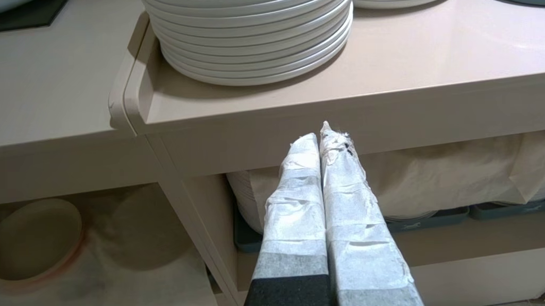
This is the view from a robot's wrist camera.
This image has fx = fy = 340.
Question: Does the surface at column 466, row 243 appear deeper in the image than the surface at column 412, row 105? Yes or no?
Answer: Yes

Question: Does the surface at column 147, row 154 appear deeper in the image than the beige pink-rimmed plate seen at column 35, row 238? Yes or no?
Answer: No

Question: Does the surface at column 40, row 165 appear deeper in the image than the surface at column 202, row 21? Yes or no?
Answer: Yes

Question: Does the surface at column 62, row 70 appear deeper in the image than the surface at column 120, row 299? Yes or no?
Answer: No

Question: how far is it the beige pink-rimmed plate seen at column 35, row 238 to the surface at column 147, row 154
Answer in mm.
Answer: ~572 mm

